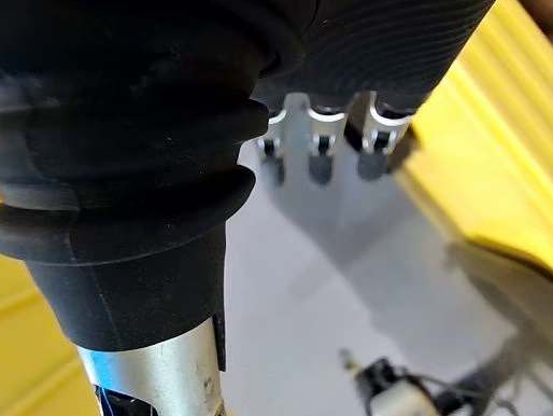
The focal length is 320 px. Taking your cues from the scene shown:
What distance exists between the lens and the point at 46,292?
0.074 meters

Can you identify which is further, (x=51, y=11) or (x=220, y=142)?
(x=220, y=142)

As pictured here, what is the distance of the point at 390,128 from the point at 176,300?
0.120 metres

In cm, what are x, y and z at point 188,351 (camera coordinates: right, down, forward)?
(-2.4, 3.9, 8.7)

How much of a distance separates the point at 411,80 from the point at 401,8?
0.089ft

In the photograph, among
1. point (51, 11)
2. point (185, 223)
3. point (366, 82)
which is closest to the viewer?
point (51, 11)

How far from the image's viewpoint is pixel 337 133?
166 mm

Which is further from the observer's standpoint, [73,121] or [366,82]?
[366,82]

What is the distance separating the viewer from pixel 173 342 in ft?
0.274

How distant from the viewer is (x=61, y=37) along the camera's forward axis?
0.143 ft

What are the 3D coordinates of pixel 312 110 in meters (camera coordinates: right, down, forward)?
(0.016, -0.043, 0.147)

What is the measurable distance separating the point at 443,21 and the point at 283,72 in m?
0.037

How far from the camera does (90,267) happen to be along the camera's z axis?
6.8 cm

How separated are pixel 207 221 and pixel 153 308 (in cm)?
2.8

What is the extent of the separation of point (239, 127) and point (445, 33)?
0.054 metres

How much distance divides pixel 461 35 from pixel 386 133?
0.246ft

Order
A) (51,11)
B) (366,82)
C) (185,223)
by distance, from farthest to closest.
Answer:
(366,82) > (185,223) > (51,11)

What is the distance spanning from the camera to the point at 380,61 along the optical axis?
84 millimetres

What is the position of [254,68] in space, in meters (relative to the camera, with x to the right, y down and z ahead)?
(-0.004, -0.027, 0.063)

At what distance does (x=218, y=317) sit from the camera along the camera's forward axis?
9.1cm

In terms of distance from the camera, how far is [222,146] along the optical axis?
0.064 metres

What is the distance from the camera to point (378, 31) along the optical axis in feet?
0.243
